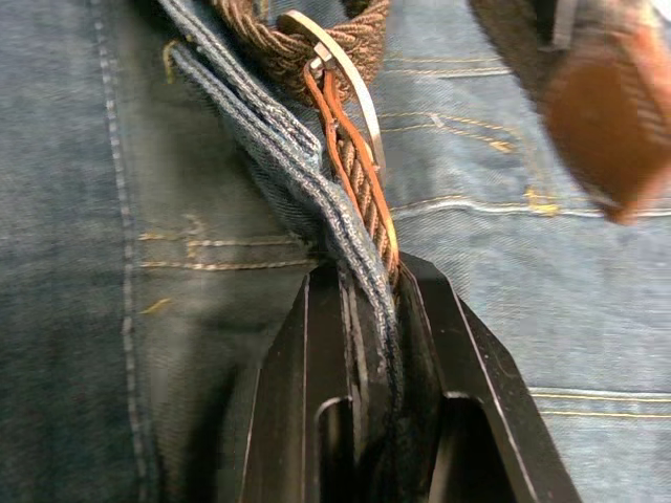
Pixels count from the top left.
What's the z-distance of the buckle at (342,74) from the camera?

It's roughly 10 cm from the lens.

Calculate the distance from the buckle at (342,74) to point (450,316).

The distance is about 6 cm.

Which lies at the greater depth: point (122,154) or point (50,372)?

Point (122,154).

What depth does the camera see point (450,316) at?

Its depth is about 7 cm.

